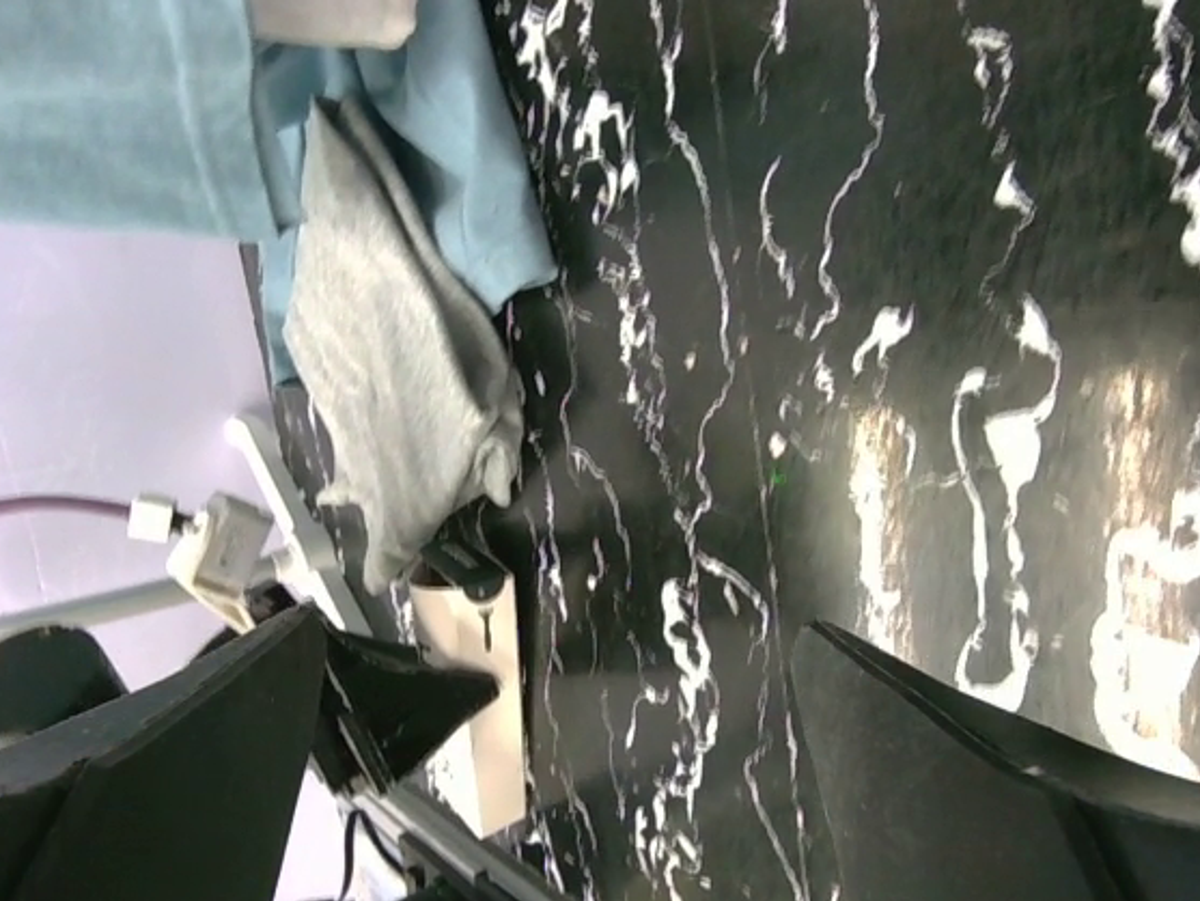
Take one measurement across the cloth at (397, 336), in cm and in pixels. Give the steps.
Actual span ≈ 22.0 cm
Edges: (347, 100), (437, 526)
Apparent span = √((437 - 347)² + (526 - 100)²) = 435 px
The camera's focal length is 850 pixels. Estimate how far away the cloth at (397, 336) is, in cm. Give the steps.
Depth = focal length × actual span / apparent span = 850 × 22.0 / 435 = 43.0 cm
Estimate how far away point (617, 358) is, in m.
0.341
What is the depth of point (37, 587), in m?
0.728
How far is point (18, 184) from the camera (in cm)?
29.8
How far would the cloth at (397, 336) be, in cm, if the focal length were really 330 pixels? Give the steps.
Depth = focal length × actual span / apparent span = 330 × 22.0 / 435 = 16.7 cm
